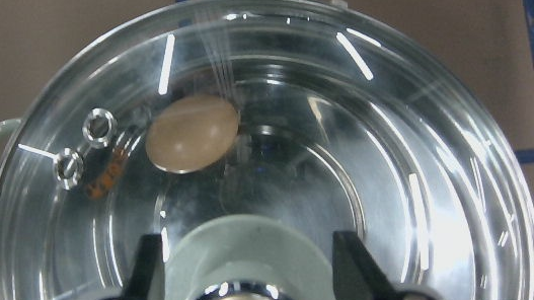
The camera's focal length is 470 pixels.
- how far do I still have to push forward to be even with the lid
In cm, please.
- 10.1 cm
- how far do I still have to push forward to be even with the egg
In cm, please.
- 11.6 cm
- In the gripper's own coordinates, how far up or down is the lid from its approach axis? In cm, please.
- Up 2.4 cm
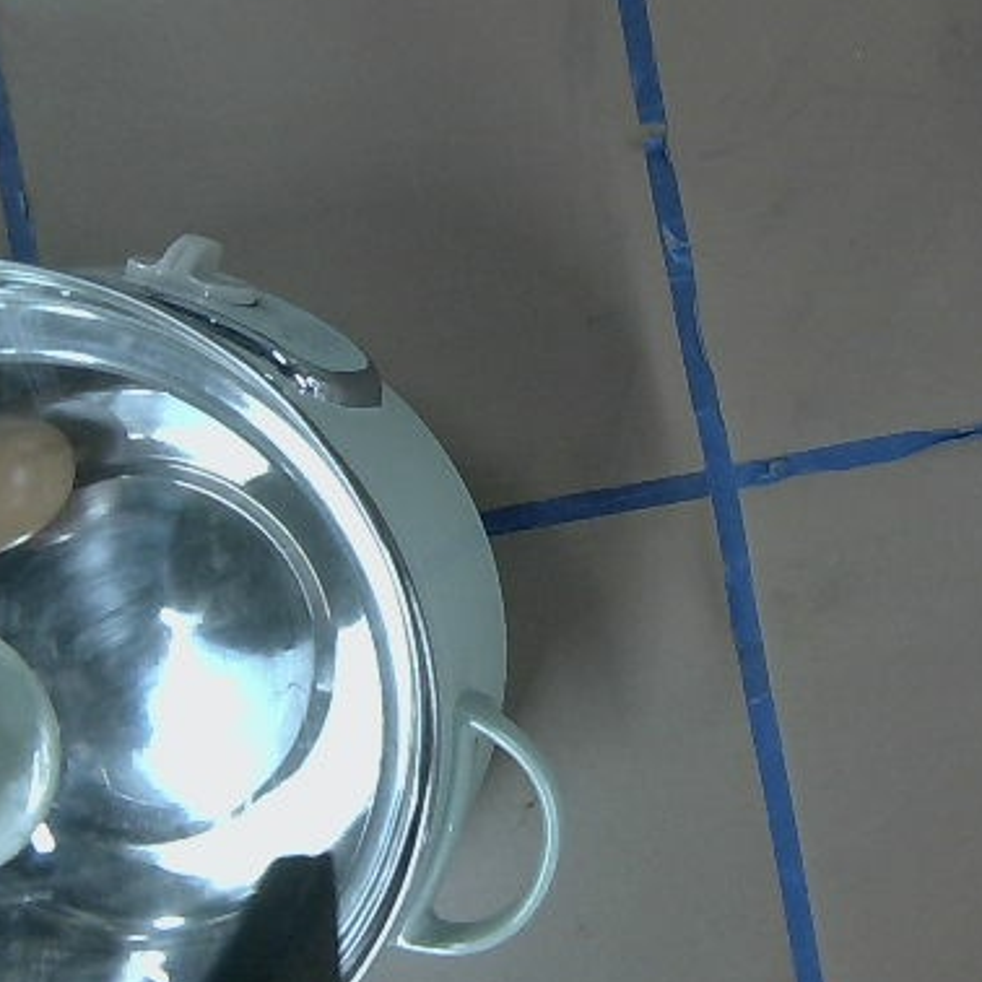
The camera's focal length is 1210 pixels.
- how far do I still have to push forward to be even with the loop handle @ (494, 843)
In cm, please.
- 28.4 cm
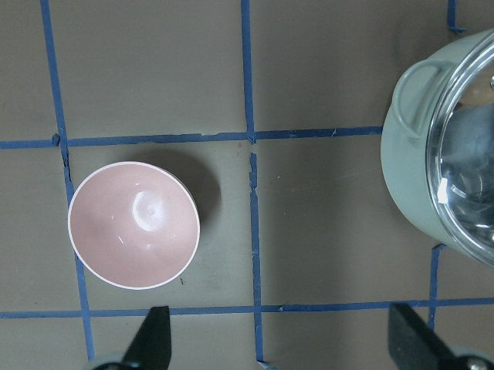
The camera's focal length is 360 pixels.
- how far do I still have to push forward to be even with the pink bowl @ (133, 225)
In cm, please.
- 29.8 cm
